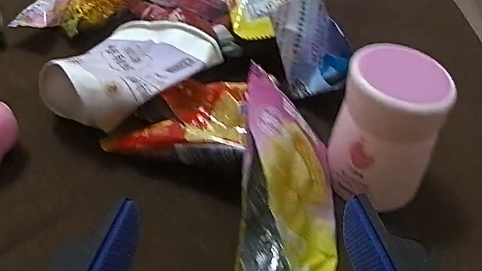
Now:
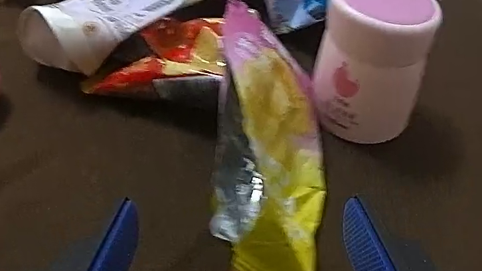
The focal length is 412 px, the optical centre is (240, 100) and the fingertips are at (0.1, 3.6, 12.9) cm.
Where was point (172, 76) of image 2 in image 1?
[194, 142]
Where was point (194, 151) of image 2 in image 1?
[213, 215]
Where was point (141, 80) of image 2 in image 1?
[162, 143]
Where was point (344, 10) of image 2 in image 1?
[364, 88]
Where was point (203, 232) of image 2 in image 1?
out of view
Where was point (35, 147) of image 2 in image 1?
[54, 201]
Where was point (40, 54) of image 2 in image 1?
[60, 107]
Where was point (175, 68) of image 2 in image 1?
[196, 135]
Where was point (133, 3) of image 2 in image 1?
[153, 63]
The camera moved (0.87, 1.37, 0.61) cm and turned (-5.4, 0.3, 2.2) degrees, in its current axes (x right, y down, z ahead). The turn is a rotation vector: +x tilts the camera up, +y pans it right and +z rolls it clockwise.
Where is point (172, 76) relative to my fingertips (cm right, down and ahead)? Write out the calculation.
Same point in image 1: (194, 142)
Lens distortion: small
Without the rotation = (194, 142) rotated by (5.4, -0.3, -2.2) degrees = (193, 105)
Parallax in y = 105 - 76 = 29 px
Pixels from centre = 105 - 100 = 5 px
Depth = (focal length · move down - pixels from centre · move ahead) / parallax = (412 · 1.37 - 5 · 0.61) / 29 = (564.44 - 3.05) / 29 = 561.39 / 29 = 19.4 cm
Right of the camera = (x - centre x) · depth / focal length = (172 - 240) · 19.4 / 412 = -3.2 cm
Down from the camera = (y - centre y) · depth / focal length = (76 - 100) · 19.4 / 412 = -1.1 cm
Offset = (right, down, depth) - fingertips = (-3.2, -1.1, 19.4) - (0.1, 3.6, 12.9) = (-3.3, -4.7, 6.5) cm
Between the fingers? no
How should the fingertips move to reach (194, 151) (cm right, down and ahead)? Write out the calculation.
Same point in image 1: (213, 215)
Lens distortion: too large to triangulate
Depth ≈ 18.8 cm
Right of the camera = (x - centre x) · depth / focal length = (194 - 240) · 18.8 / 412 = -2.1 cm
Down from the camera = (y - centre y) · depth / focal length = (151 - 100) · 18.8 / 412 = 2.3 cm
Offset = (right, down, depth) - fingertips = (-2.1, 2.3, 18.8) - (0.1, 3.6, 12.9) = (-2.2, -1.3, 5.9) cm
Between the fingers? no
